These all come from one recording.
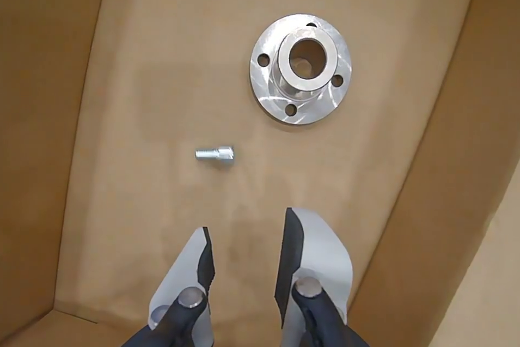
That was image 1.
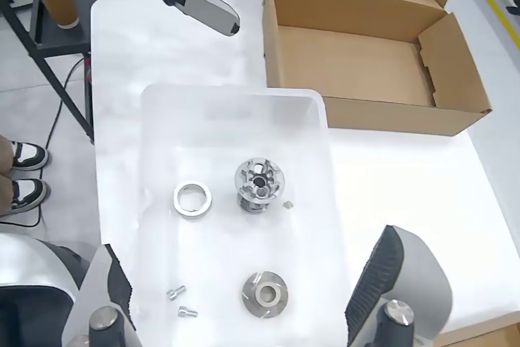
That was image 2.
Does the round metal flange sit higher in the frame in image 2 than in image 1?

No

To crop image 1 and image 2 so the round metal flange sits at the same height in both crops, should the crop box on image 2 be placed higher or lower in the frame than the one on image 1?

Lower

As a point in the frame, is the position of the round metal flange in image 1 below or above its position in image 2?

Above

